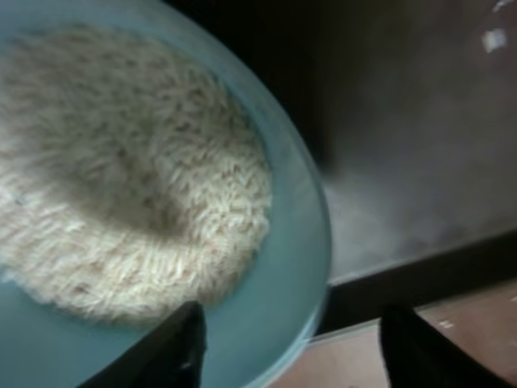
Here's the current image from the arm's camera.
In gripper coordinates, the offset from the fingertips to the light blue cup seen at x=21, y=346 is 3.3 inches to the left, 0.7 inches down and 0.2 inches forward.
